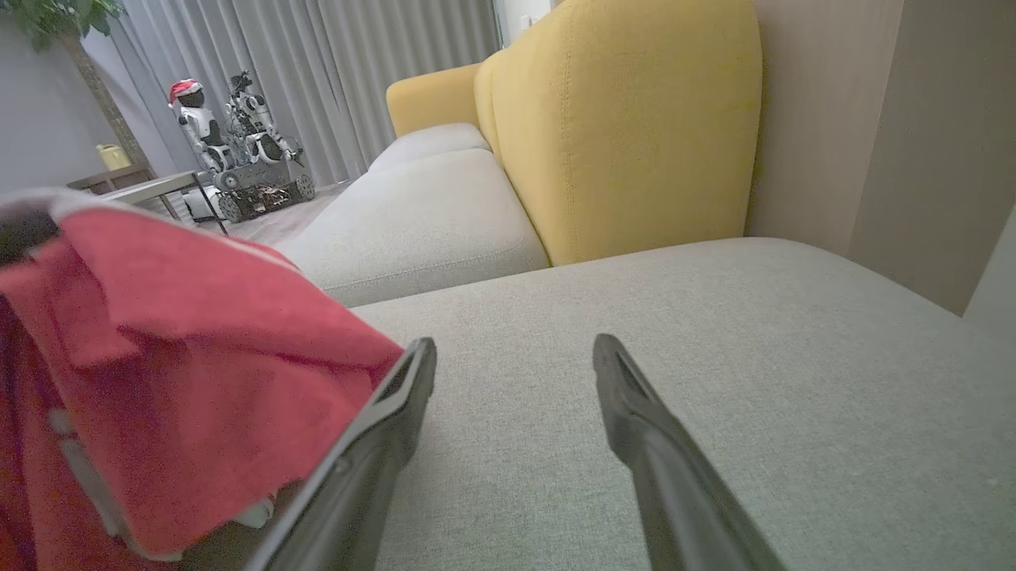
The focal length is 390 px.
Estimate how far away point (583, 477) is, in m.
0.226
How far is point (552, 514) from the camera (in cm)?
21.2
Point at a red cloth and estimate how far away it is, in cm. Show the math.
Pixel: (209, 367)
Endpoints: (200, 232), (200, 537)
Size in pixels = 537 - 232 = 305 px
True size ≈ 14.2 cm
Depth = focal length × true size / size in pixels = 390 × 14.2 / 305 = 18.2 cm
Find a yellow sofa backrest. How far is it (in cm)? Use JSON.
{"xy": [619, 96], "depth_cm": 50.5}
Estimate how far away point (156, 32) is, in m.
2.947
